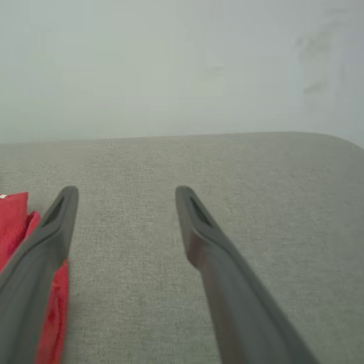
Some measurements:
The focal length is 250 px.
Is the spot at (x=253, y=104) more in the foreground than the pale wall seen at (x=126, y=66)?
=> No
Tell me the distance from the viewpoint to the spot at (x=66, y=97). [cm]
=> 50.7
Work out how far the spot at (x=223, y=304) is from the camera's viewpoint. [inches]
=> 2.7
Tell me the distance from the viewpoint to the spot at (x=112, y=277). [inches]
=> 8.0
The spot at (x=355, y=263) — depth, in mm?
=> 248
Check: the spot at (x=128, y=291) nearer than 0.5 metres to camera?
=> Yes
